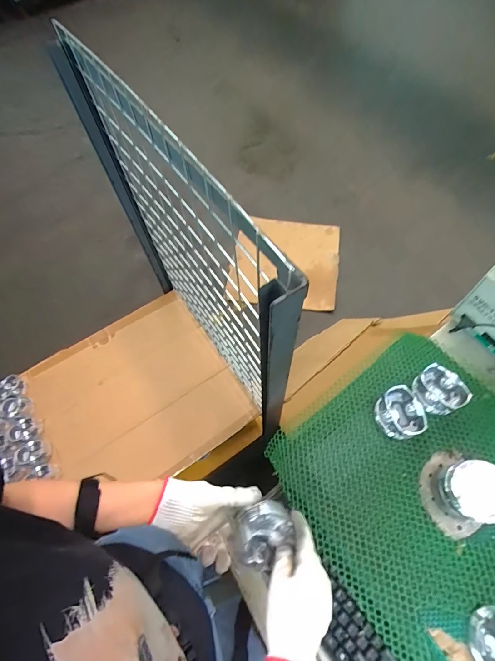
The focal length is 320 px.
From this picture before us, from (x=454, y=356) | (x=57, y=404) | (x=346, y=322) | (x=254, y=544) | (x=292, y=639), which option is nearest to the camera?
(x=292, y=639)

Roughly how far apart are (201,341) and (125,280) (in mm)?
1025

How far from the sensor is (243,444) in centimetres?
100.1

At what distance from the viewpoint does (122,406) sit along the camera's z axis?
1024 millimetres

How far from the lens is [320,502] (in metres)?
0.53

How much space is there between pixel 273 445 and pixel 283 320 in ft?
1.13

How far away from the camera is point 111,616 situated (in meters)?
0.21

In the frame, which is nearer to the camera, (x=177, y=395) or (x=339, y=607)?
(x=339, y=607)

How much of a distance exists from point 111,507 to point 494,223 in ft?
8.92

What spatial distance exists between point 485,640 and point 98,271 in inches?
77.99

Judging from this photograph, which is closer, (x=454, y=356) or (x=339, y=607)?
(x=339, y=607)

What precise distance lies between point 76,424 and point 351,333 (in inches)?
40.66

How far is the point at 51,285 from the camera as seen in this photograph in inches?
73.85

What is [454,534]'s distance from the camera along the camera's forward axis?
0.50 m

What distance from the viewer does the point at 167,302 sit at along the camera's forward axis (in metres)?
1.18

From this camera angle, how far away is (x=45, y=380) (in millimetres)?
1081

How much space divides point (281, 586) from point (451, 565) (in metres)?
0.29

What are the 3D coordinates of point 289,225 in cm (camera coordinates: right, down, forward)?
(23.5, -59.4, 181.9)

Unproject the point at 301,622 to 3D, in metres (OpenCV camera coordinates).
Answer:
(0.063, 0.340, 0.375)

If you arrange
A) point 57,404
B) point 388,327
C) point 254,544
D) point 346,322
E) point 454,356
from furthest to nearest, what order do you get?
point 346,322 → point 388,327 → point 57,404 → point 454,356 → point 254,544

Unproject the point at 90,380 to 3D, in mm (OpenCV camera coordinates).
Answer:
(-519, 164, 1065)

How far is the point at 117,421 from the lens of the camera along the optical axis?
3.289ft

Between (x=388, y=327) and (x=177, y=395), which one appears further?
(x=388, y=327)
